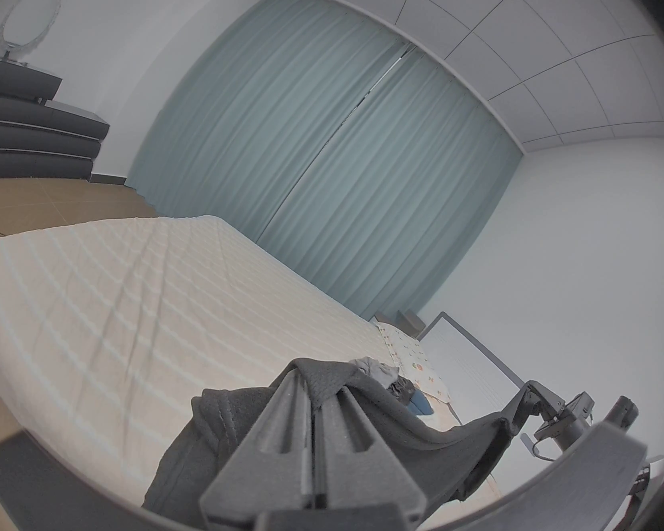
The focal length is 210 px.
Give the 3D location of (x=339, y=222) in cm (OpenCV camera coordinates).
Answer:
(6.6, -37.4, 177.3)

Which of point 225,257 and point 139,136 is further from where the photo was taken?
point 139,136

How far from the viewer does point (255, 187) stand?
164.3 centimetres

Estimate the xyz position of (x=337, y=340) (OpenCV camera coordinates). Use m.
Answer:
(0.029, 0.375, 1.007)

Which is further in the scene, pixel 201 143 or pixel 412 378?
pixel 201 143

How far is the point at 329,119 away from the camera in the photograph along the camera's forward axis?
1.549 meters

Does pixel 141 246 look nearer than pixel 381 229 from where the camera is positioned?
Yes

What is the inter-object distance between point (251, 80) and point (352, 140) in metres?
1.090

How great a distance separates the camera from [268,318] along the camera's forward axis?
0.766 meters

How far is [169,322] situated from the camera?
1.369 feet

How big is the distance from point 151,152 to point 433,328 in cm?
315.9

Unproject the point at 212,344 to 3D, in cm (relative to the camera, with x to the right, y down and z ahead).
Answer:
(-31.2, 20.9, 47.1)

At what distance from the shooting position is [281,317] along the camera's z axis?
84.0 centimetres

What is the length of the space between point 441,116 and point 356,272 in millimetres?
1718

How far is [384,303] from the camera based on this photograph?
6.576 feet

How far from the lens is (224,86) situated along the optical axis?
1.372 metres

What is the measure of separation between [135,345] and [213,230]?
3.136 ft

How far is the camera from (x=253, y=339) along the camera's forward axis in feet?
1.994

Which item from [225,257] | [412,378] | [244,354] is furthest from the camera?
[412,378]

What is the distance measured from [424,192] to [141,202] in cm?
271.6

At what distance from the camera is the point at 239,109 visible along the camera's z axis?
4.761 feet

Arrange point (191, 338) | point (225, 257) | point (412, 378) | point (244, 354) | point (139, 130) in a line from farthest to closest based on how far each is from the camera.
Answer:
point (139, 130) → point (412, 378) → point (225, 257) → point (244, 354) → point (191, 338)

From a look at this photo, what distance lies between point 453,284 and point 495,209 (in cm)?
94.3
